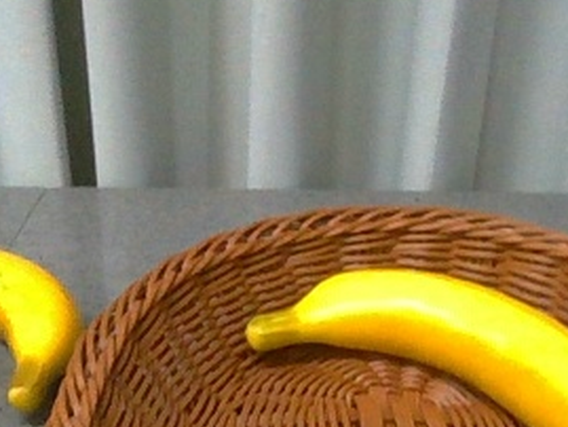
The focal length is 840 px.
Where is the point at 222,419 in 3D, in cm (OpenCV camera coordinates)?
(-2.6, 8.7, 34.6)

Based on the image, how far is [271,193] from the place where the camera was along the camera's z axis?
0.63 metres

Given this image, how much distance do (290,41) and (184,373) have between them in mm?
316

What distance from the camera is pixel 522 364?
342mm

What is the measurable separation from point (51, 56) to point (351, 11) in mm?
214

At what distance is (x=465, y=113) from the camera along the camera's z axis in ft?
2.10

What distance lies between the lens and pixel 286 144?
2.082 ft

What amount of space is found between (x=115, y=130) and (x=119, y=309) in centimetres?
31.5

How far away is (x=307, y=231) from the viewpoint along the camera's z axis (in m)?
0.40

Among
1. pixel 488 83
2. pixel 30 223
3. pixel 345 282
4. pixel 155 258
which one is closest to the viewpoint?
pixel 345 282

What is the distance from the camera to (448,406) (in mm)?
363

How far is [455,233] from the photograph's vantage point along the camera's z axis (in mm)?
406

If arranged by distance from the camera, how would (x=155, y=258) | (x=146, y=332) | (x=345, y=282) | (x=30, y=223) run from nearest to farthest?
(x=146, y=332), (x=345, y=282), (x=155, y=258), (x=30, y=223)

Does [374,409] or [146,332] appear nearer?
[146,332]

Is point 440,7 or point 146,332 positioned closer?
point 146,332

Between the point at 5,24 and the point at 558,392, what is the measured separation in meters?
0.44

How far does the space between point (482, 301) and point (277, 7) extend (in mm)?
295

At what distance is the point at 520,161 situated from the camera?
66.7cm

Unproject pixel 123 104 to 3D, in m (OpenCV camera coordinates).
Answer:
(-0.116, -0.077, 0.611)

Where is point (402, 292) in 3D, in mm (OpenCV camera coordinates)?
(52, 36, 380)

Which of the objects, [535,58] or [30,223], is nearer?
[30,223]

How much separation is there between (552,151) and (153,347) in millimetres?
424

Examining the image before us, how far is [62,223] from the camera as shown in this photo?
22.21 inches
